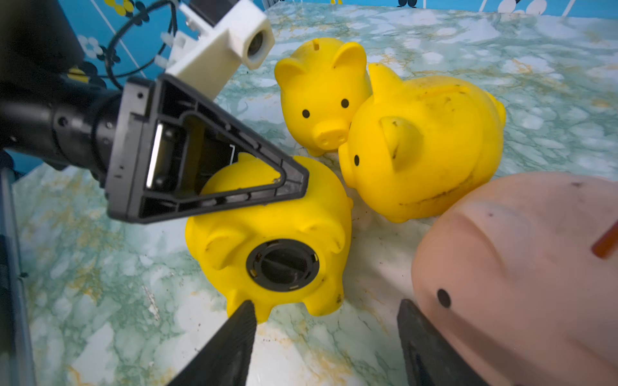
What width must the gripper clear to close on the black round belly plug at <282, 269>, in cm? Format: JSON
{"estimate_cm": 4}
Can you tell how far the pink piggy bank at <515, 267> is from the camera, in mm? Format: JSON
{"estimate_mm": 81}
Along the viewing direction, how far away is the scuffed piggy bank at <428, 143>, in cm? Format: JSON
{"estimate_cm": 13}
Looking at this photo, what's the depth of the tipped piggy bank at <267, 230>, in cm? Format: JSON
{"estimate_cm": 12}
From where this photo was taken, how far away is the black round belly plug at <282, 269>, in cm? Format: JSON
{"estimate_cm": 13}
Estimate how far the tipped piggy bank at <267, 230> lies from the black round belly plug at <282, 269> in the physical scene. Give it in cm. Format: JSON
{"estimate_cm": 3}
